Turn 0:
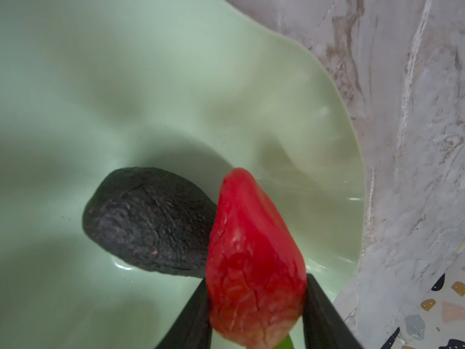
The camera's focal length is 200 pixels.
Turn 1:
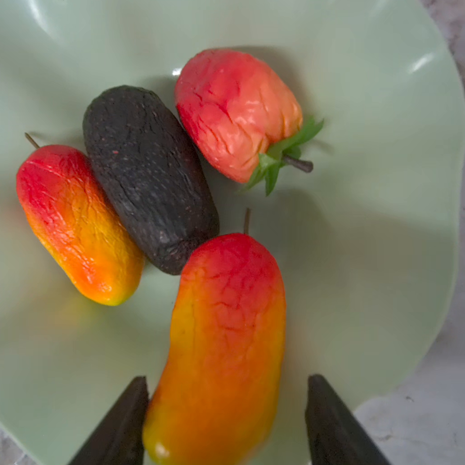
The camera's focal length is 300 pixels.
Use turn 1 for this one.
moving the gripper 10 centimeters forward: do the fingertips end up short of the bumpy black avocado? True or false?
False
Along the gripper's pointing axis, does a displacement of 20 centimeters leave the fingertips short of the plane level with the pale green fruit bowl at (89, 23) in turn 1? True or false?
False
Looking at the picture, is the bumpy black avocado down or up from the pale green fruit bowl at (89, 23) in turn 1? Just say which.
Down
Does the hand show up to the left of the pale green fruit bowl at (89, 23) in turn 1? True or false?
False
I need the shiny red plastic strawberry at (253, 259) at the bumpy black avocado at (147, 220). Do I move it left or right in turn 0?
Left
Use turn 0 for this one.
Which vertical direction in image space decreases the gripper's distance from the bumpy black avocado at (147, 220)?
Up
